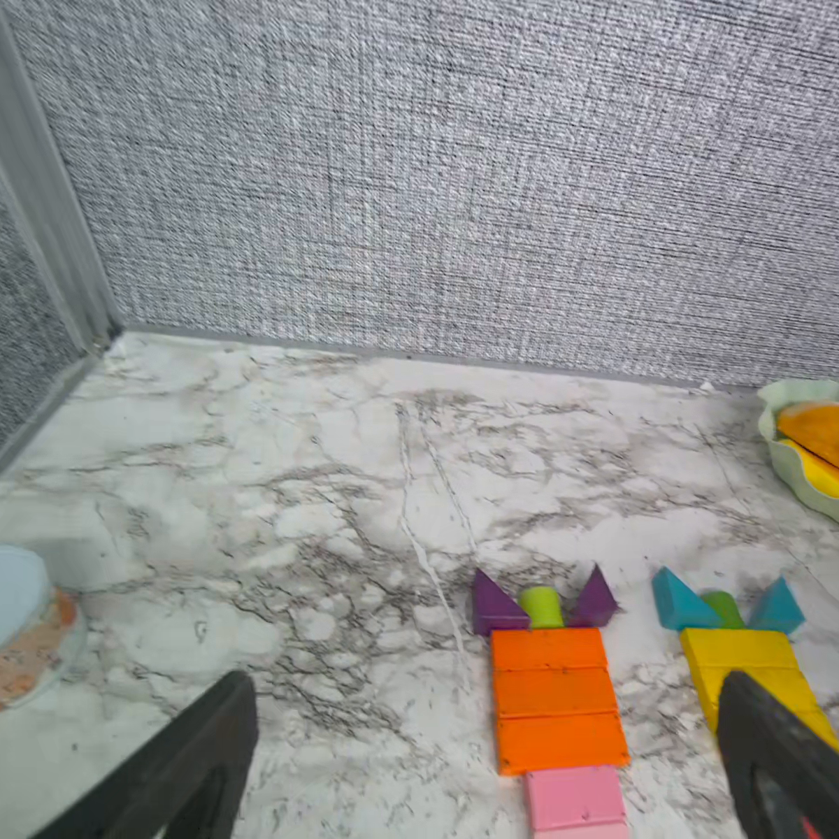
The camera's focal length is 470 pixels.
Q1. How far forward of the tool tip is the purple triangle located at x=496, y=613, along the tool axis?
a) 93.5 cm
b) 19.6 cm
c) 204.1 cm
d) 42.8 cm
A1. b)

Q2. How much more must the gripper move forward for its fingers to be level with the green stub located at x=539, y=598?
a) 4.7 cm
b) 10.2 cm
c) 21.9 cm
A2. c)

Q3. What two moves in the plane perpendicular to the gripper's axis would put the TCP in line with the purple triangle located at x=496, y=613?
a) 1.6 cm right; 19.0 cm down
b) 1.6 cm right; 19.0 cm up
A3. a)

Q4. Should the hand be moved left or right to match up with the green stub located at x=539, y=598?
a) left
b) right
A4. b)

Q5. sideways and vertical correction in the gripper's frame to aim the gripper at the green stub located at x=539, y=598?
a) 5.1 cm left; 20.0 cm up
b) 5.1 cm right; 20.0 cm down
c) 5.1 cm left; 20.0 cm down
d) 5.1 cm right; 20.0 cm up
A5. b)

